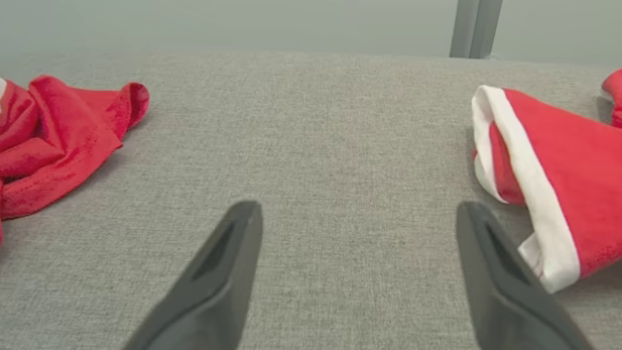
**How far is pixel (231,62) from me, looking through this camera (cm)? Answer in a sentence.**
The range from the camera to pixel (231,62) is 42.2 cm.

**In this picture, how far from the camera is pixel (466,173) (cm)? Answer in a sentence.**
Seen from the camera, pixel (466,173) lies at a depth of 27.6 cm.

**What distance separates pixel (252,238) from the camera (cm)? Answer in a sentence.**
The distance between the lens and pixel (252,238) is 9.6 cm.

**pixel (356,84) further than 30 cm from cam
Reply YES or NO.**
YES

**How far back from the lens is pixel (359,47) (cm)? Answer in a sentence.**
Pixel (359,47) appears at a camera distance of 76.6 cm.

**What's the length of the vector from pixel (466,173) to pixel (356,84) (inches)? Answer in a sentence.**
The direct distance between pixel (466,173) and pixel (356,84) works out to 5.4 in.

